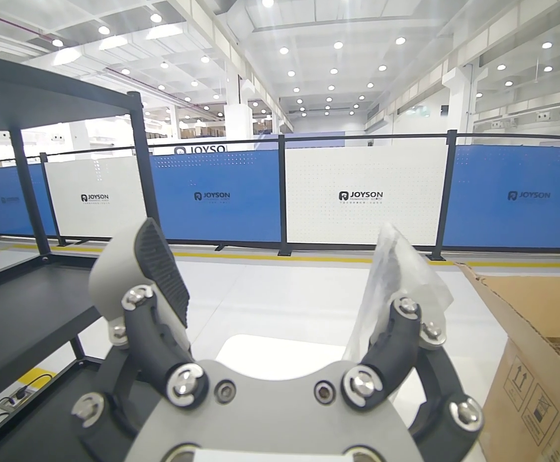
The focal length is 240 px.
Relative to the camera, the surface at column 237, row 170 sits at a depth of two hundred thirty centimetres.
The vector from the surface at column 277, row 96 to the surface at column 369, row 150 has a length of eight hundred nine centimetres.
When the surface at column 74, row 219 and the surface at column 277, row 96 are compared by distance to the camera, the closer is the surface at column 74, row 219.
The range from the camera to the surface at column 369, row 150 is two hundred eight centimetres.
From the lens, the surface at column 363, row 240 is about two hundred thirty-three centimetres away.
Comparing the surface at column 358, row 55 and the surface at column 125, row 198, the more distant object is the surface at column 358, row 55.
